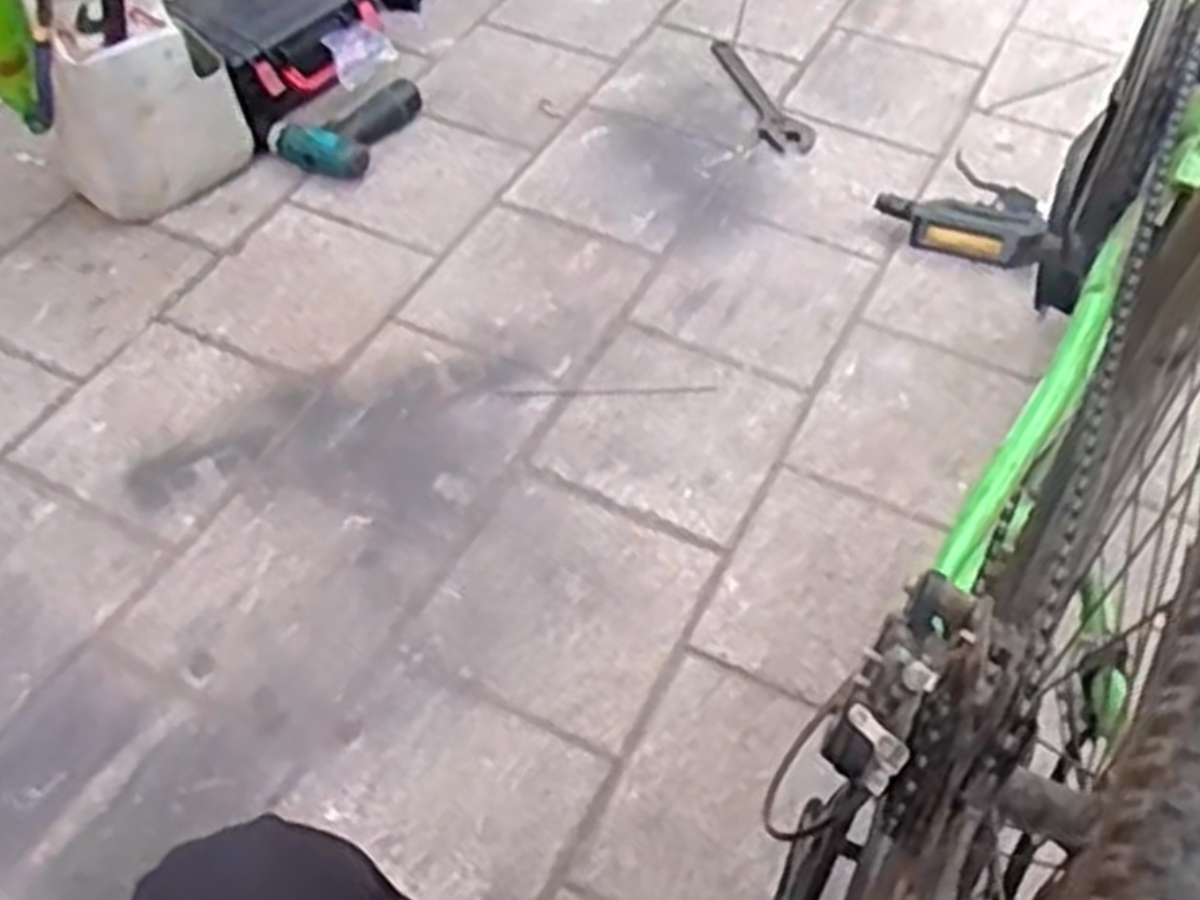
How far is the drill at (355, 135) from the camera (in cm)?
164.5
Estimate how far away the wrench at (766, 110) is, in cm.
174.6
